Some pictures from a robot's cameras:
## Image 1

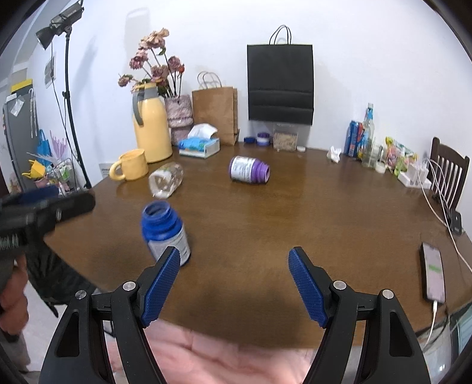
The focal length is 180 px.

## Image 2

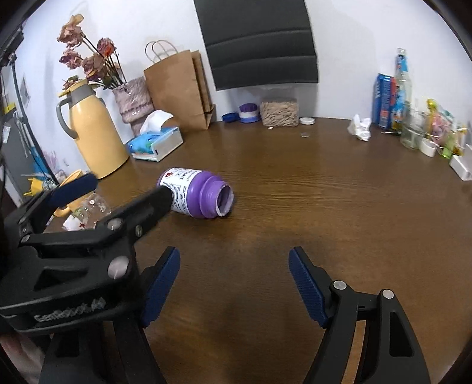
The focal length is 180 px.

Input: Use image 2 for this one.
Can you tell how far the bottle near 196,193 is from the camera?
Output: Roughly 8.3 inches.
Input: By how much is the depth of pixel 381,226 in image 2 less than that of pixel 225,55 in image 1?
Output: 18.7 inches.
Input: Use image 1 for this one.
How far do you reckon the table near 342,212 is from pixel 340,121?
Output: Roughly 20.9 inches.
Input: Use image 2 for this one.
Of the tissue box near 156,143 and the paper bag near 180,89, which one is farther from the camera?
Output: The paper bag.
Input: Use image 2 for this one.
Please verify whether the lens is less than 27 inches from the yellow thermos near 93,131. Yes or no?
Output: Yes.
